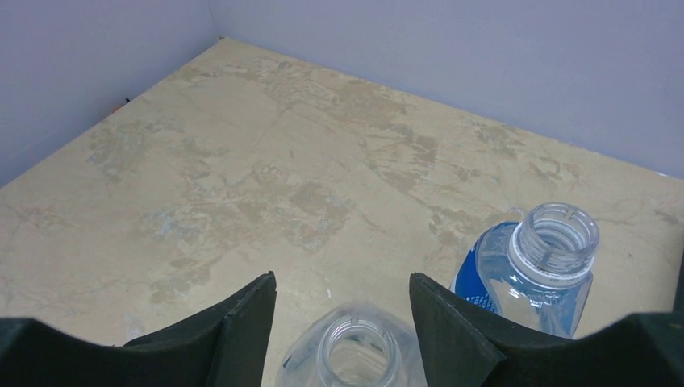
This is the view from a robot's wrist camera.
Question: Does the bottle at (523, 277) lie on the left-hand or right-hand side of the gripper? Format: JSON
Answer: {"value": "right"}

